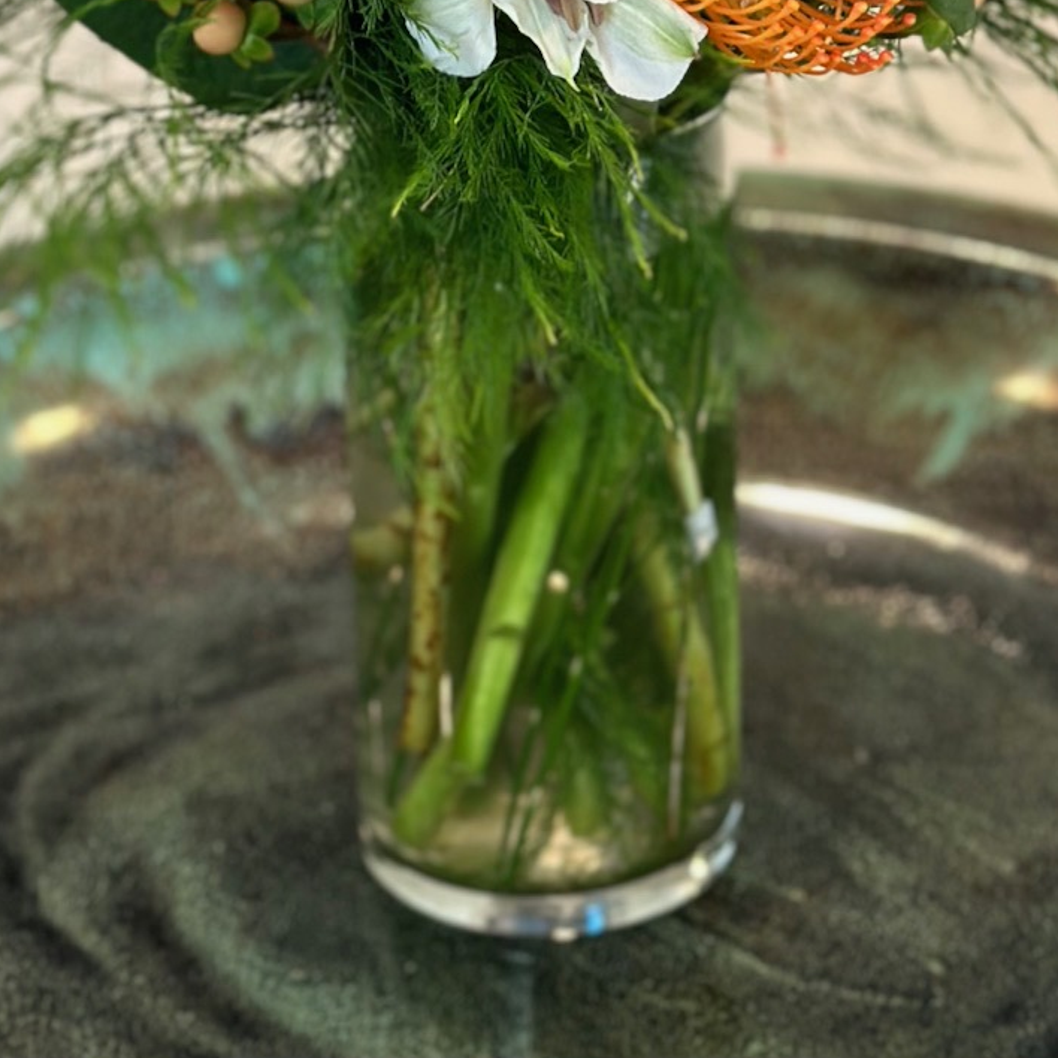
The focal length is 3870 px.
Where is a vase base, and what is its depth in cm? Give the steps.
Location: (561, 906)
Edges: (381, 889), (721, 876)
Span in the image = √((721 - 381)² + (889 - 876)²) = 340 px
Actual span ≈ 8.4 cm
Depth = focal length · actual span / span in the image = 3870 · 8.4 / 340 = 95.6 cm
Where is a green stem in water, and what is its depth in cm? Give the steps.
Location: (425, 589)
Edges: (420, 753), (434, 405)
Span in the image = √((434 - 420)² + (753 - 405)²) = 348 px
Actual span ≈ 8.6 cm
Depth = focal length · actual span / span in the image = 3870 · 8.6 / 348 = 95.6 cm
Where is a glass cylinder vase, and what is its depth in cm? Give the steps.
Location: (552, 605)
Edges: (532, 933), (649, 175)
Span in the image = √((649 - 532)² + (933 - 175)²) = 767 px
Actual span ≈ 18.9 cm
Depth = focal length · actual span / span in the image = 3870 · 18.9 / 767 = 95.4 cm
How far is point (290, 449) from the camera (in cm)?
117.3
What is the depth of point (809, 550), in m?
1.13
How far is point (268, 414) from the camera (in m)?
1.18
